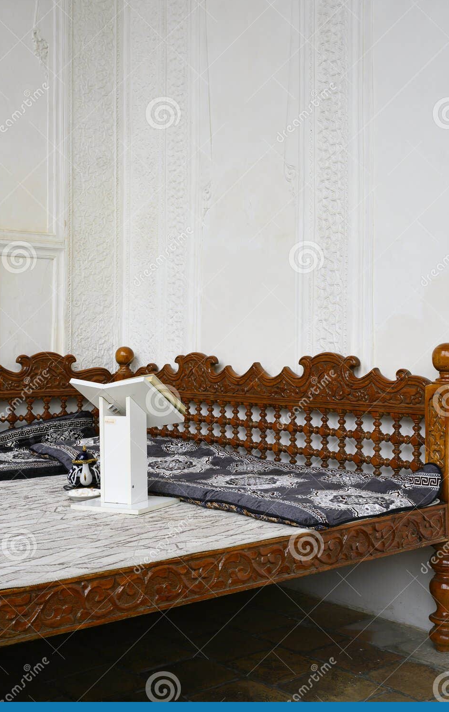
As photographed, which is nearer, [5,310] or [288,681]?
[288,681]

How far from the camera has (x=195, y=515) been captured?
2446mm

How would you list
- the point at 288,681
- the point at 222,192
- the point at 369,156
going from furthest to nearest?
the point at 222,192 > the point at 369,156 > the point at 288,681

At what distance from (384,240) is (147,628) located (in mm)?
1815

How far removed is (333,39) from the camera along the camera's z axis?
320 centimetres

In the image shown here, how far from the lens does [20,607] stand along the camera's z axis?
1677 mm

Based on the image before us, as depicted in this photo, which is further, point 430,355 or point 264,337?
point 264,337

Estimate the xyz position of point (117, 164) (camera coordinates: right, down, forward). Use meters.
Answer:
(-0.64, -1.14, 4.48)

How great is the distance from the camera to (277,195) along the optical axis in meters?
3.47

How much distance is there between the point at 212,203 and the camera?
385 centimetres

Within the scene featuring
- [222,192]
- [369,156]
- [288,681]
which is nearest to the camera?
[288,681]

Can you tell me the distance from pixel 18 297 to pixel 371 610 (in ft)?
7.85

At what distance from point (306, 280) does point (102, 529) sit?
5.14ft

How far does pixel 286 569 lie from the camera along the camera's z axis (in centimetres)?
219

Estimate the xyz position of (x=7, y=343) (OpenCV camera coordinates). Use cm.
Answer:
(-116, -7, 406)

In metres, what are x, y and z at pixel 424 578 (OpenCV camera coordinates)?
(0.77, 0.85, 2.91)

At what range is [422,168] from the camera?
2868 mm

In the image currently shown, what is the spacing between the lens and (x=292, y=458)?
3315 mm

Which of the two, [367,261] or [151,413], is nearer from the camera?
[151,413]

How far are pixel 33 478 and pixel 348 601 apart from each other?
1.44 m

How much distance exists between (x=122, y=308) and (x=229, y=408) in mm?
1120

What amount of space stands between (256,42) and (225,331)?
1.40 metres

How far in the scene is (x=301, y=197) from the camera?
335 cm
